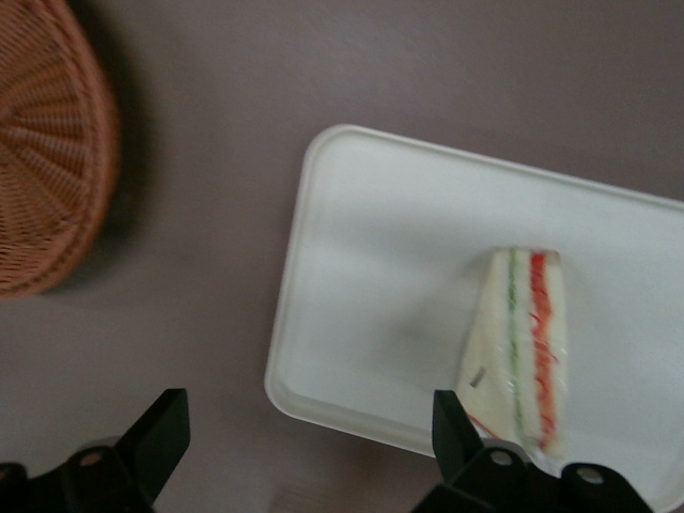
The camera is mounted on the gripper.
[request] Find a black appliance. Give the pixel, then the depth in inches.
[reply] I can't spot any black appliance.
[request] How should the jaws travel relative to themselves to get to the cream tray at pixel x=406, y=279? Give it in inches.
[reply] 2.5 inches to the right / 0.3 inches up / 7.2 inches forward.
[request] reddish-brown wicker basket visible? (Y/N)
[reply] Y.
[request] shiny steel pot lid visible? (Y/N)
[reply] N.
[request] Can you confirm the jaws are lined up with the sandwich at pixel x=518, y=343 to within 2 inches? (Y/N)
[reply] N.
